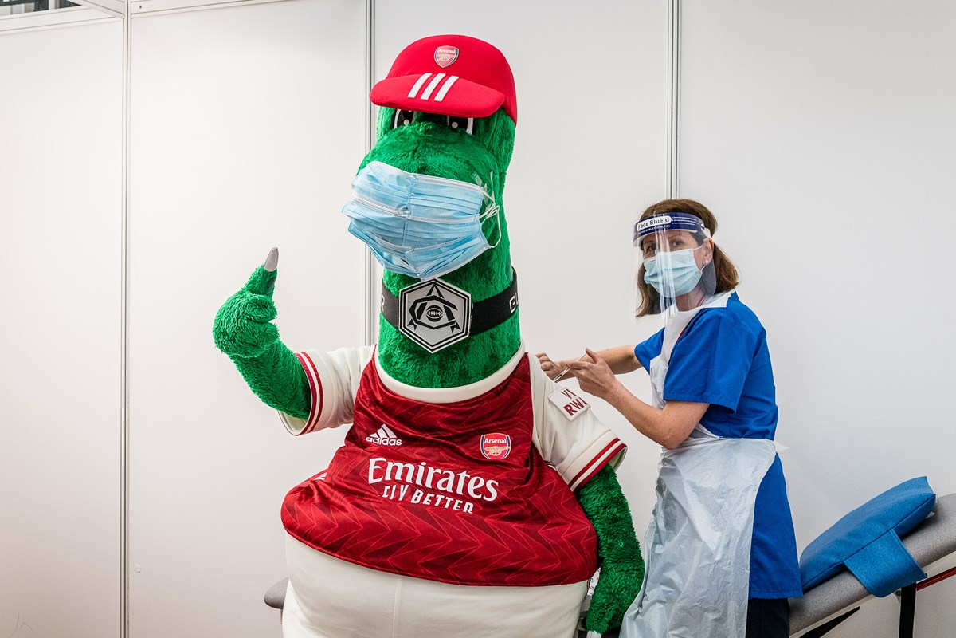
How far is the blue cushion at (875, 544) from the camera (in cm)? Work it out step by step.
Edges: (800, 575), (935, 502)
Actual size ≈ 31.7 cm
Size in pixels = √((935 − 800)² + (575 − 502)²) = 153 px
Focal length ≈ 740 px
Depth = focal length × actual size ÷ size in pixels = 740 × 31.7 ÷ 153 = 153.3 cm
